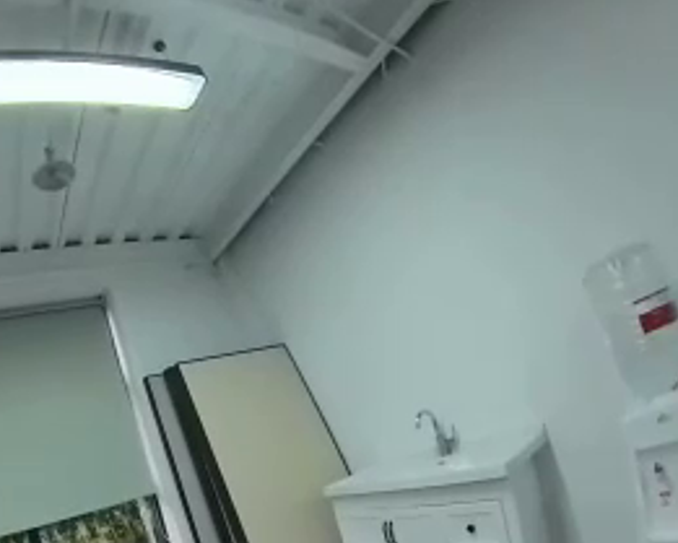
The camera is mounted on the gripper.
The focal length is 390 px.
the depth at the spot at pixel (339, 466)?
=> 2.48 meters.
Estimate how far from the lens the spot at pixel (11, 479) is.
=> 1.58 meters.
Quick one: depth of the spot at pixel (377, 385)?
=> 2.41 meters.
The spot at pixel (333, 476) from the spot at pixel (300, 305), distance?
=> 1.19 meters.
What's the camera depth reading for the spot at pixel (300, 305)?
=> 2.84 meters.
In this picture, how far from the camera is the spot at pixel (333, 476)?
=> 2.40 meters.
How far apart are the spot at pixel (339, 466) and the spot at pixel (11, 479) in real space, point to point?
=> 2.21 meters.
